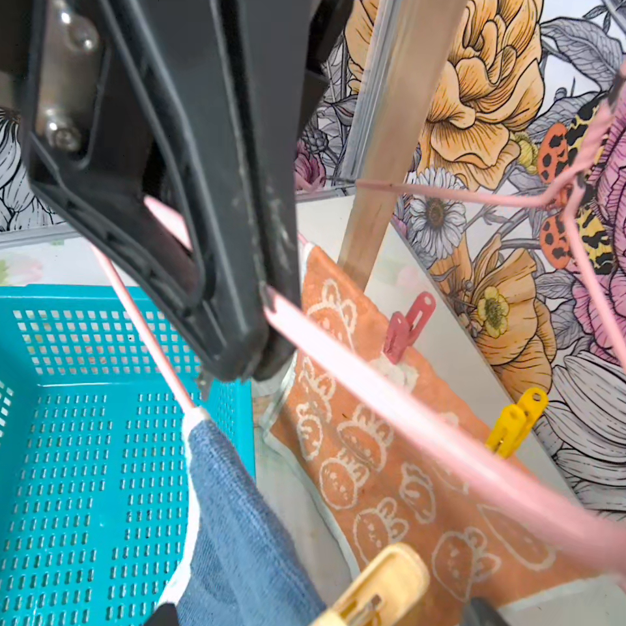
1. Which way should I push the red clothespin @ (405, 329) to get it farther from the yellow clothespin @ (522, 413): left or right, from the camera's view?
left
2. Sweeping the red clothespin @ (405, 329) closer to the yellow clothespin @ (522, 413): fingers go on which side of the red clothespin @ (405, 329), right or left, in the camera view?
left
